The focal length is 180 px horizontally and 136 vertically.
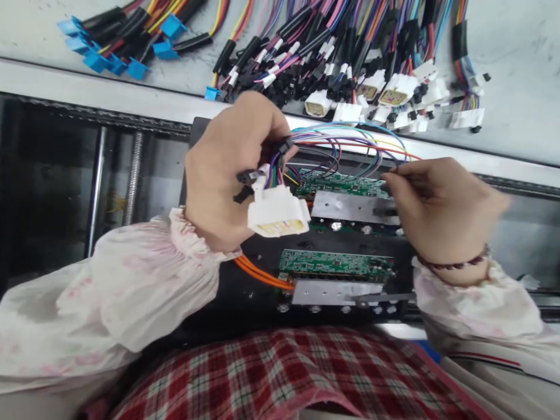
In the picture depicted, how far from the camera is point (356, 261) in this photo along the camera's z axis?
0.811 feet

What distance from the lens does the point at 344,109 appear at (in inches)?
7.96

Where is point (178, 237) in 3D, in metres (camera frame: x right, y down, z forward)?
(-0.068, 0.024, 0.125)

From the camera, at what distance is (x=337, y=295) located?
0.21 m

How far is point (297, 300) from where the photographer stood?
21.0 cm

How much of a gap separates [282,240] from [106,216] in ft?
0.96

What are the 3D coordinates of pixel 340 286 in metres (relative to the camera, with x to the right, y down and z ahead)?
(0.072, 0.120, 0.215)

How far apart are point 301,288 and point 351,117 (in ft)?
0.87

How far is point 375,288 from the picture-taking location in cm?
22.1

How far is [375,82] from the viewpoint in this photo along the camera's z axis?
0.19 m

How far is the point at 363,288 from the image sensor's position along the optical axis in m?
0.22

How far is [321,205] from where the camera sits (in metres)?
0.20

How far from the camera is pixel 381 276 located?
25.4 centimetres

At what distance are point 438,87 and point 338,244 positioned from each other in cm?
25.7

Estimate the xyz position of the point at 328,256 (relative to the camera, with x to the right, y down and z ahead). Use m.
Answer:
(0.065, 0.082, 0.241)

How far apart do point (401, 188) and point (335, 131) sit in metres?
0.09
